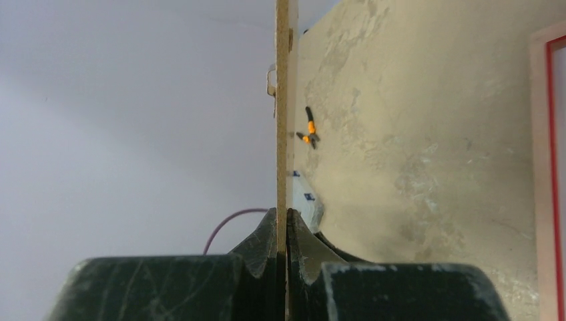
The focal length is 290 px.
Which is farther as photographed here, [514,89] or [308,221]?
[308,221]

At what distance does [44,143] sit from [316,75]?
2.437 feet

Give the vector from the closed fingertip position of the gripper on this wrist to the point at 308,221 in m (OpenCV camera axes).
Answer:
(0.054, 0.126, 0.627)

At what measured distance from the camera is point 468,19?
0.396 metres

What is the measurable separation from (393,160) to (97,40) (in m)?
0.814

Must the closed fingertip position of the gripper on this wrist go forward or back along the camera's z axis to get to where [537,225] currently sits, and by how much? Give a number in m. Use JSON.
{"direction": "forward", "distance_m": 0.167}

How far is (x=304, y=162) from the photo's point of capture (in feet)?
2.939

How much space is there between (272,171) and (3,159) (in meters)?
0.701

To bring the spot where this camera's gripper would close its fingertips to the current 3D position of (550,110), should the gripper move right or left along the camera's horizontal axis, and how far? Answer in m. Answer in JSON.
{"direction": "right", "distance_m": 0.283}

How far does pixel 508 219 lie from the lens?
0.342 meters

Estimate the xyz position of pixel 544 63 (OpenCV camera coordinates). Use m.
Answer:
(0.279, -0.110, 0.312)

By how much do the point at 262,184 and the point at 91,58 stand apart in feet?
1.949

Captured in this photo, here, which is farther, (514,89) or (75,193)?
(75,193)

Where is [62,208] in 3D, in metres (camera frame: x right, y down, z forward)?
(-0.598, 0.116, 0.758)

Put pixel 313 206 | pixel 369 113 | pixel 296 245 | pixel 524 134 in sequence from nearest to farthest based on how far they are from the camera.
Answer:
pixel 296 245, pixel 524 134, pixel 369 113, pixel 313 206

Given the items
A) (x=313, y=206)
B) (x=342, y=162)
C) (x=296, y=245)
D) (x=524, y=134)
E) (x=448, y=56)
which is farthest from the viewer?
(x=313, y=206)

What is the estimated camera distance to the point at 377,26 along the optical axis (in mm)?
578

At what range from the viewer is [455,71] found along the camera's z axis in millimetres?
413

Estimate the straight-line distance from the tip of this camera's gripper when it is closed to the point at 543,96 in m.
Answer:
0.340

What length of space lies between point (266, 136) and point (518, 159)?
28.00 inches

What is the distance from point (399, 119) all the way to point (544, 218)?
0.855 ft

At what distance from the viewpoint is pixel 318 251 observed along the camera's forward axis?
3.45 inches

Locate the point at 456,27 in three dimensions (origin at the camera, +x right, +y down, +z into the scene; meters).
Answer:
(0.242, -0.197, 0.413)

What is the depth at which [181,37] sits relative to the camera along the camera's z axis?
0.846m

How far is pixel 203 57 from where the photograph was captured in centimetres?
87.0

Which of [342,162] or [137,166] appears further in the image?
[137,166]

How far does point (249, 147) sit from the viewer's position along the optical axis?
93.4 centimetres
